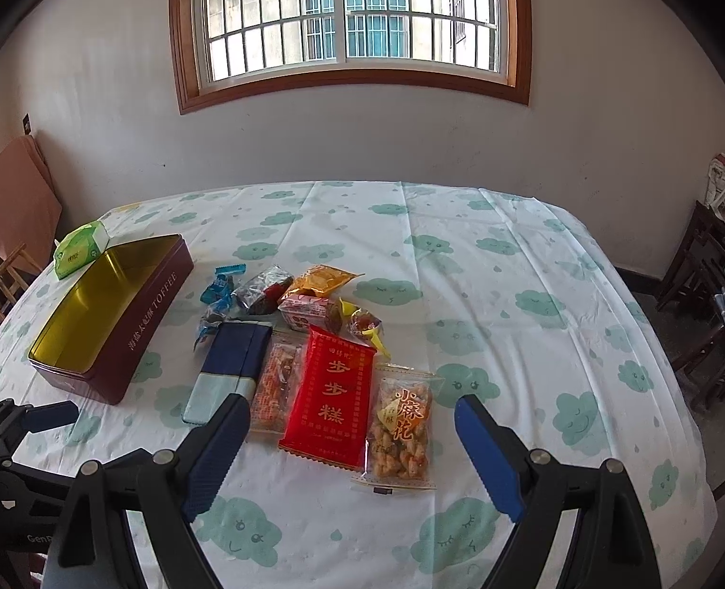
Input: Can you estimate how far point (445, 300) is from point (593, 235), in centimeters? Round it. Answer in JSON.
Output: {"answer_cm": 146}
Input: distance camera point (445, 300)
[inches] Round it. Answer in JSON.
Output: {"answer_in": 12}
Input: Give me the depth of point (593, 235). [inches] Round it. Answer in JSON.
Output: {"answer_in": 46}
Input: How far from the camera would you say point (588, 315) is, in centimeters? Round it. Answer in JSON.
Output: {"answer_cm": 28}
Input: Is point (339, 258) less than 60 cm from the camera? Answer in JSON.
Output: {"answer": true}
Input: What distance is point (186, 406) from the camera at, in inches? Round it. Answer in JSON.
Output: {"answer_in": 7}
